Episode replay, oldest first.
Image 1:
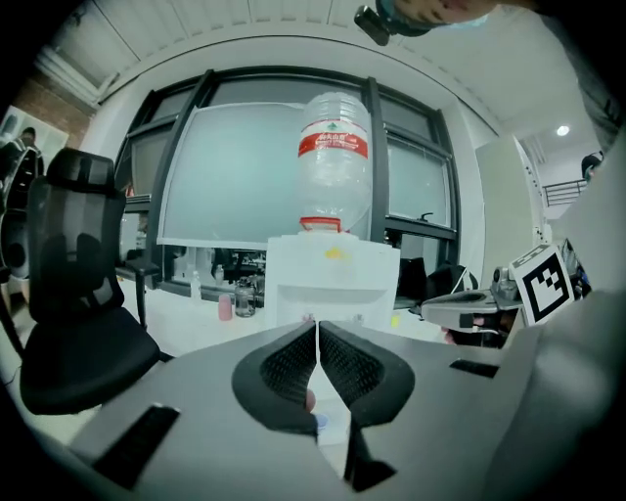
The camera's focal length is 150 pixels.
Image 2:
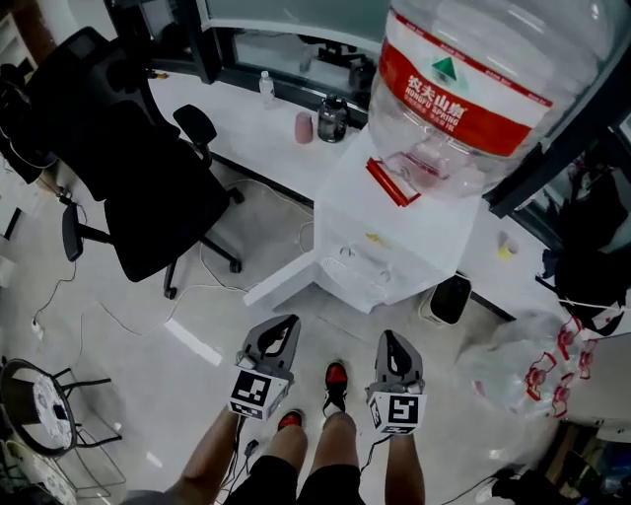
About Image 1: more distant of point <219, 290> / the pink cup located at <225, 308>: Point <219, 290>
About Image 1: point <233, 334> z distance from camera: 59 cm
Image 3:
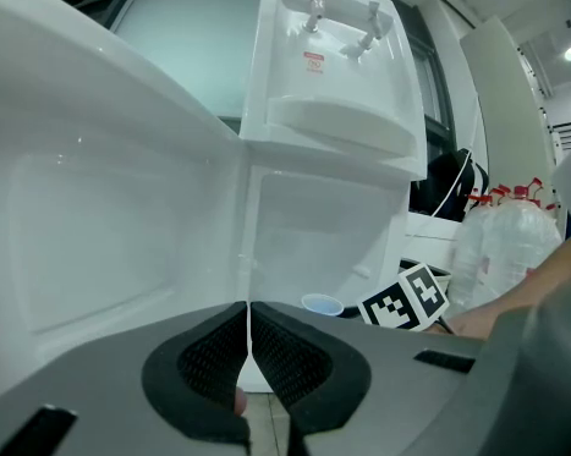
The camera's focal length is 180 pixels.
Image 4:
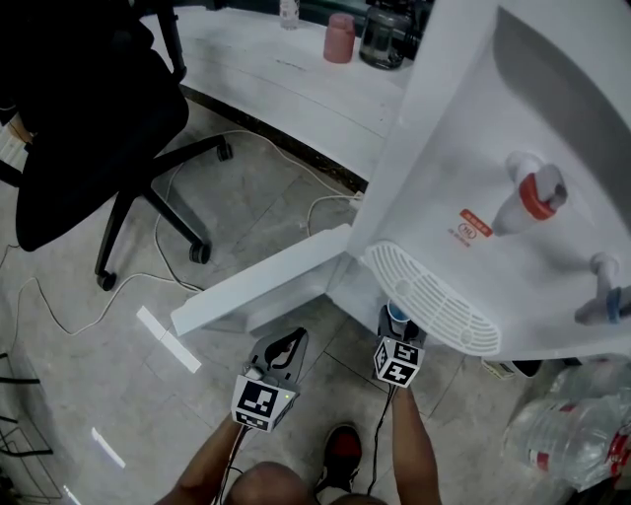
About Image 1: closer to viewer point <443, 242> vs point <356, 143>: Point <356, 143>
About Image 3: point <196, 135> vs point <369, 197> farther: Point <369, 197>
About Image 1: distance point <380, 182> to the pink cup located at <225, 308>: 125 cm
